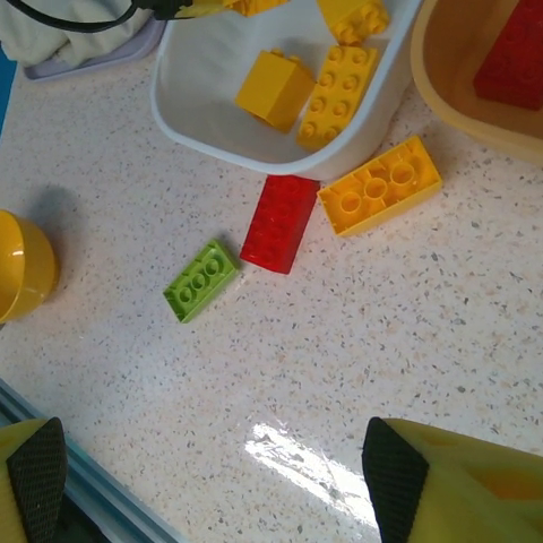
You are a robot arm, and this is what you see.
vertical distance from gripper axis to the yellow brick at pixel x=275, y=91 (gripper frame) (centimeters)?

Go 5.3 cm up.

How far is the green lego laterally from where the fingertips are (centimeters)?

I'd say 0.5 cm to the left.

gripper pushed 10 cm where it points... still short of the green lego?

yes

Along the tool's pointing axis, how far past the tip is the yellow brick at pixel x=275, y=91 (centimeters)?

Still 24.0 cm.

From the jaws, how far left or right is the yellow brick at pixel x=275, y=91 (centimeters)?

Estimate: 4.1 cm to the right.

